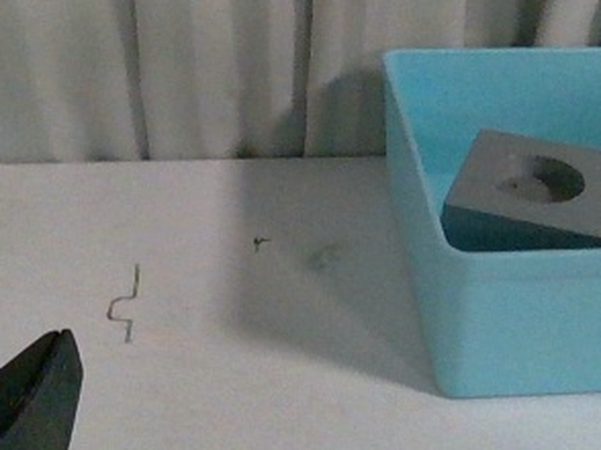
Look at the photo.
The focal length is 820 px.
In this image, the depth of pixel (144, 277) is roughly 523 mm.
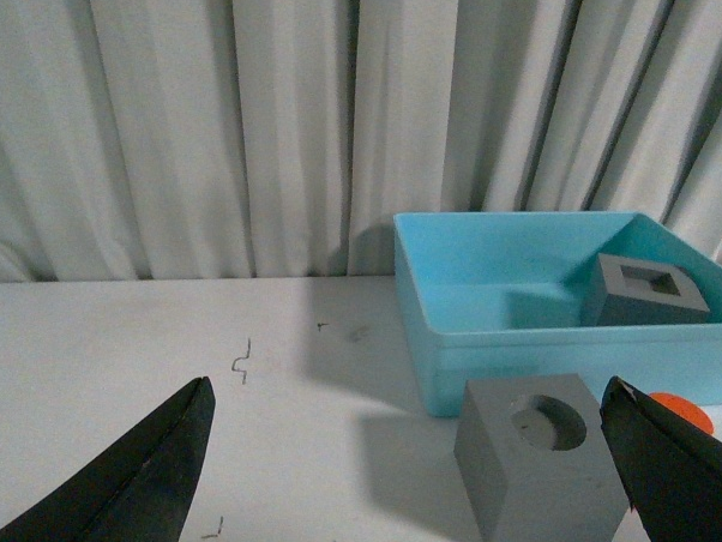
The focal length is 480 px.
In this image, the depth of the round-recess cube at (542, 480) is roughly 281 mm.
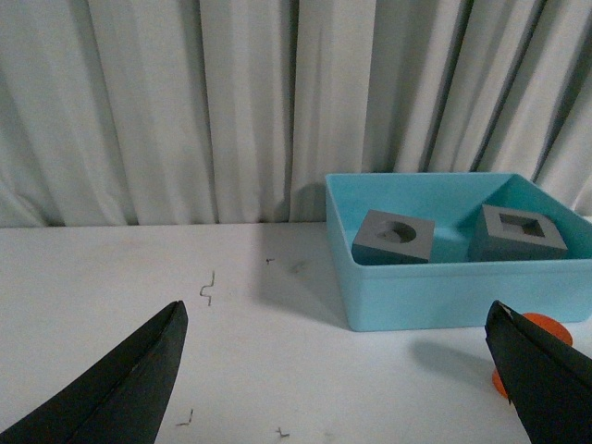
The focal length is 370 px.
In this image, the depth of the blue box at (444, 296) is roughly 399 mm.
